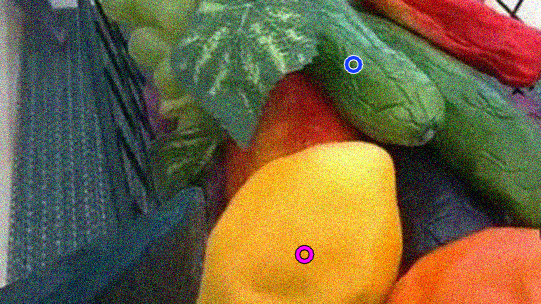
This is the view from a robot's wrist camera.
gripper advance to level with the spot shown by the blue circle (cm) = 10
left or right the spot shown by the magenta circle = left
